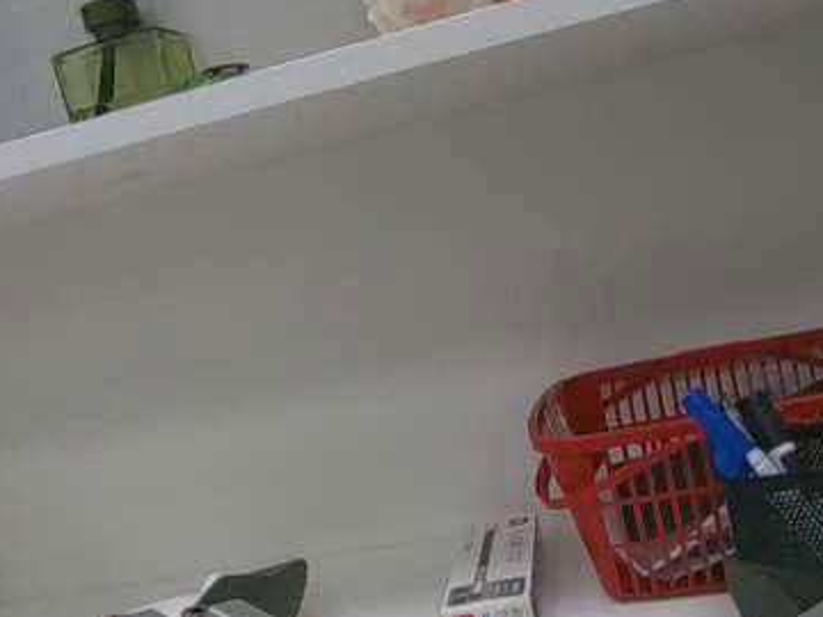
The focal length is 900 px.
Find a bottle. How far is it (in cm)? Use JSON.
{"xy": [136, 62], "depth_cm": 63.9}
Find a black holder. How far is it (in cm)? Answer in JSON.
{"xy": [812, 529], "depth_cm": 40.7}
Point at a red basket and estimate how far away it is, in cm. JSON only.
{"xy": [629, 462], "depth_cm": 50.2}
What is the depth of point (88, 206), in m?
0.701
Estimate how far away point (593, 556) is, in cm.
54.0
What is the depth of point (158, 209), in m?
0.700
